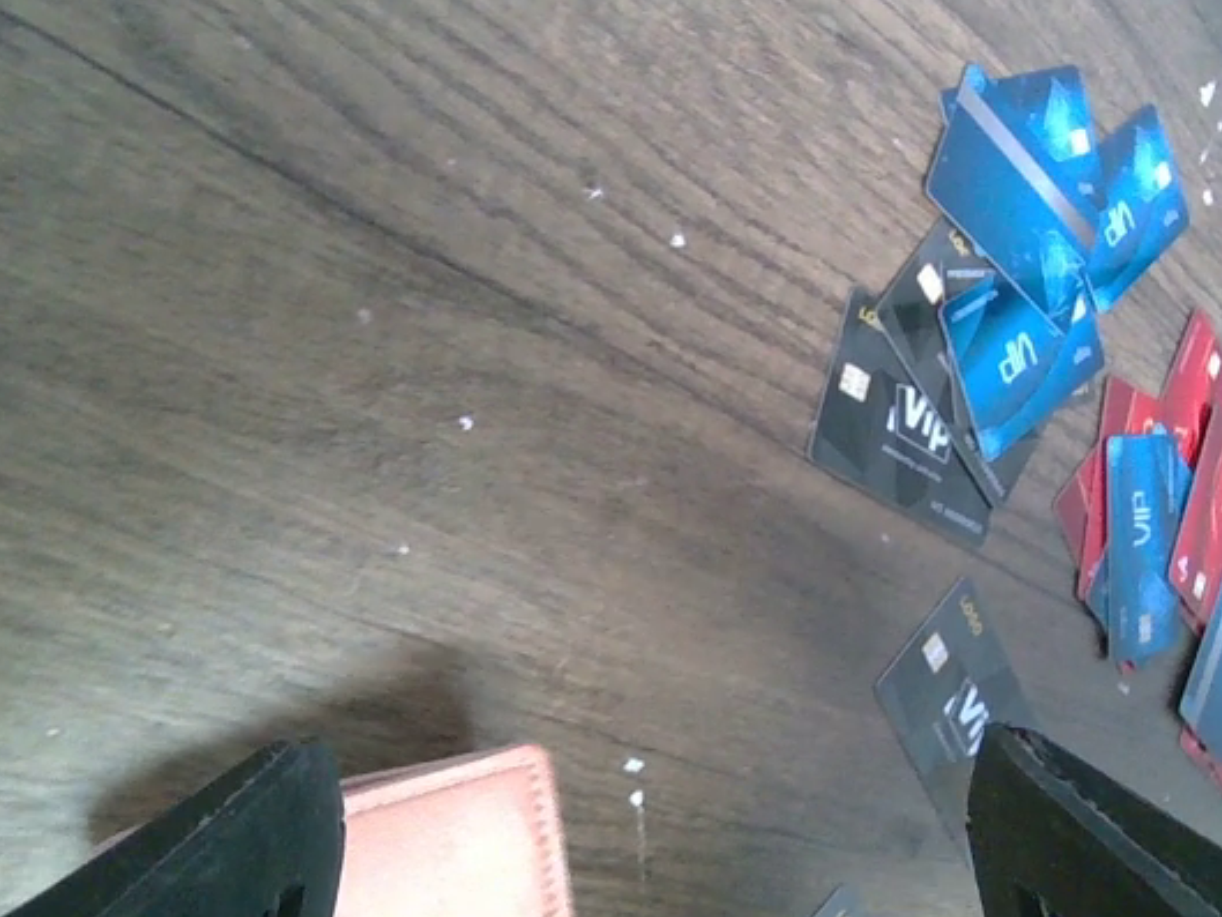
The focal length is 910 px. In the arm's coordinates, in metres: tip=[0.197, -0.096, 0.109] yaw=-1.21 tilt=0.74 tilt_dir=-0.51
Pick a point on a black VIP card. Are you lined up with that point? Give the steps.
Black VIP card: at (881, 437)
Where the gripper would land if lowered straight down: (361, 639)
Offset right in the image ~ 0.153 m
Offset up in the image ~ 0.042 m
Image right, in the arm's axes = (cos(yaw), sin(yaw)) = (cos(-1.21), sin(-1.21)) = (0.353, -0.936)
Image up, in the arm's axes = (-sin(yaw), cos(yaw)) = (0.936, 0.353)
Move = offset right * image right + offset up * image up = 0.153 * (0.353, -0.936) + 0.042 * (0.936, 0.353) = (0.093, -0.128) m
Goal = tip + move = (0.197, -0.096) + (0.093, -0.128) = (0.290, -0.224) m
Distance to move = sqrt(0.093**2 + (-0.128)**2) = 0.158 m
Lined up (within 0.02 m)? 0.158 >= 0.02, so no
